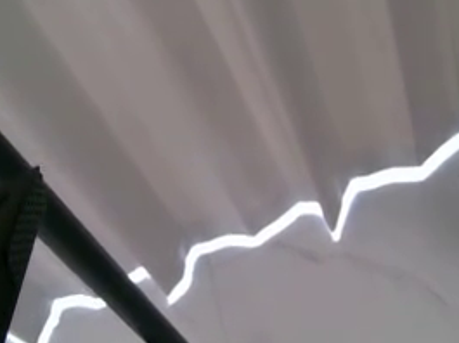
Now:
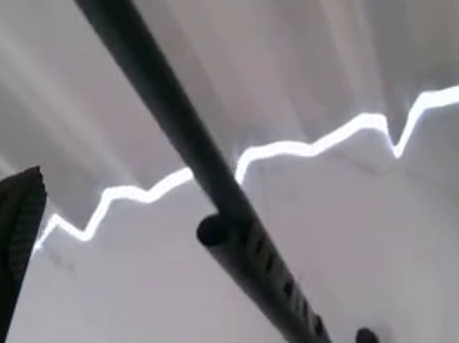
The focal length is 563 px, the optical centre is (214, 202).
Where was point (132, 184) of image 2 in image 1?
[81, 292]
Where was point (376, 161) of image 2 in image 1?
[317, 248]
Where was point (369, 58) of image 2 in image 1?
[298, 152]
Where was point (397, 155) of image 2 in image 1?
[336, 239]
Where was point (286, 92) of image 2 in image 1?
[225, 189]
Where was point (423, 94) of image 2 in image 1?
[353, 179]
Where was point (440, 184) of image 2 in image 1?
[379, 264]
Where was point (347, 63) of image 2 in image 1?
[278, 158]
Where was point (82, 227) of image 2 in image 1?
[33, 342]
